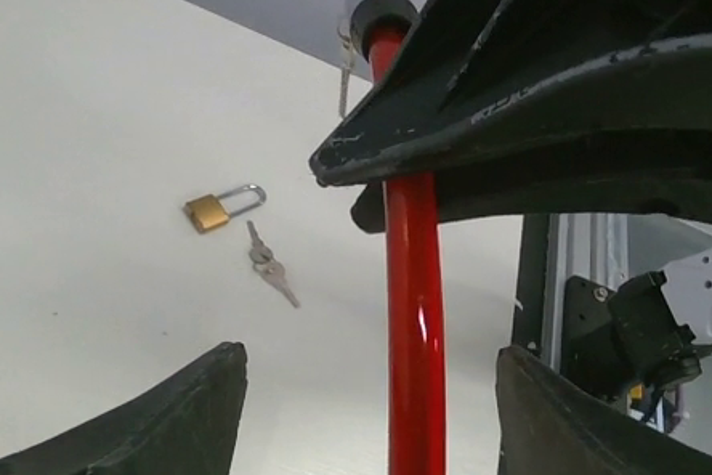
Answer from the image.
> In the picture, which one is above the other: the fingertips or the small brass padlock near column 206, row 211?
the small brass padlock near column 206, row 211
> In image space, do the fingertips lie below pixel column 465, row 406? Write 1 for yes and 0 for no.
0
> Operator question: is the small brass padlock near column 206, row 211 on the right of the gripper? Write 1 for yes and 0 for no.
0
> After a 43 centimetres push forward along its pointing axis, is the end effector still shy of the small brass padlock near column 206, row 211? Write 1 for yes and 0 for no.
0
